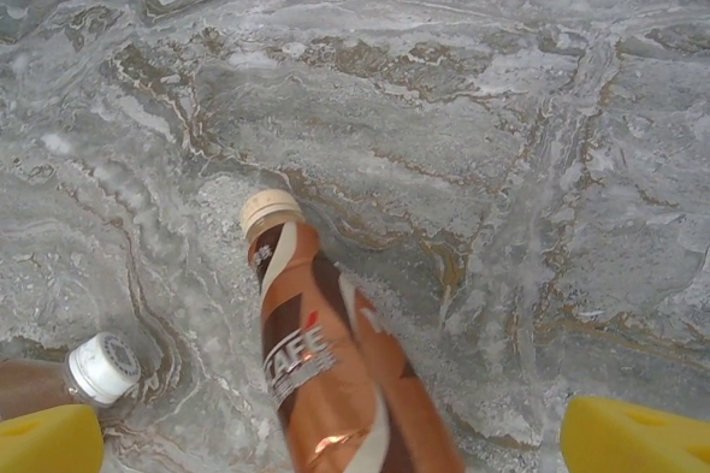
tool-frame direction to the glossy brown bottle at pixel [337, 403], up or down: down
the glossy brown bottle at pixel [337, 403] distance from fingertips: 7 cm
